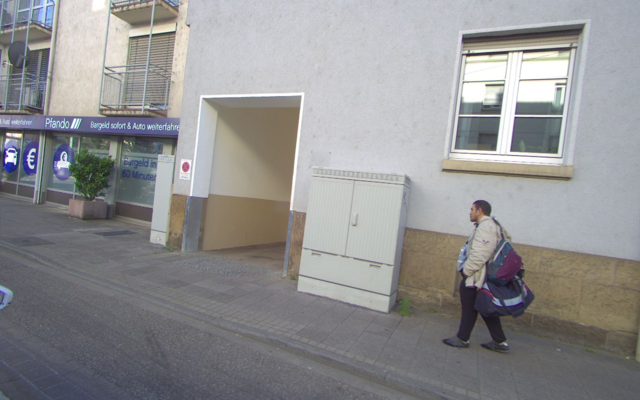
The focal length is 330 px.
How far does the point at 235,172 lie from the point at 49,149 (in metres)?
8.26

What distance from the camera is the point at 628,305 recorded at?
150 inches

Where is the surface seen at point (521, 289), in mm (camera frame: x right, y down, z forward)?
(1991, 777, 3279)

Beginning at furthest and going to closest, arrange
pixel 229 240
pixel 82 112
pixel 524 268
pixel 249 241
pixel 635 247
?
pixel 82 112
pixel 249 241
pixel 229 240
pixel 635 247
pixel 524 268

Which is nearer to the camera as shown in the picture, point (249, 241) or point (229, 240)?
point (229, 240)

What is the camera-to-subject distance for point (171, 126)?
8261mm

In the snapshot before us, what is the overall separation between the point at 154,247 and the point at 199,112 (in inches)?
113

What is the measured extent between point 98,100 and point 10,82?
12.8 ft

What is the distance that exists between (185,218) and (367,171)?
407 cm

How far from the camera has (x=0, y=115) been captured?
11760 mm

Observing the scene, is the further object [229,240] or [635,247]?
[229,240]

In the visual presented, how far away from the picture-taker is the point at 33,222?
26.8 ft

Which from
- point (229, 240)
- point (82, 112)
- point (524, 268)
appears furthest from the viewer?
point (82, 112)

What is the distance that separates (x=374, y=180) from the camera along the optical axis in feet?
15.0

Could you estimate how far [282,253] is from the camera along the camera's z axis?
8.13m

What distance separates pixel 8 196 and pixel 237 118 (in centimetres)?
1107

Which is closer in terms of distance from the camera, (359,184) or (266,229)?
(359,184)

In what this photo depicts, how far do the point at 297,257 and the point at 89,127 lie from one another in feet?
26.8

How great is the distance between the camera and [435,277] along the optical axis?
4.70m

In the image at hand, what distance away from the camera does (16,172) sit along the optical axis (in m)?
13.3

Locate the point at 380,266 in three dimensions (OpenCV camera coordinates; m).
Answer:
(0.80, 0.75, 4.44)

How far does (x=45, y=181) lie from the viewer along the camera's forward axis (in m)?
11.4

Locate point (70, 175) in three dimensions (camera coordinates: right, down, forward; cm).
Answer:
(-689, -88, 903)
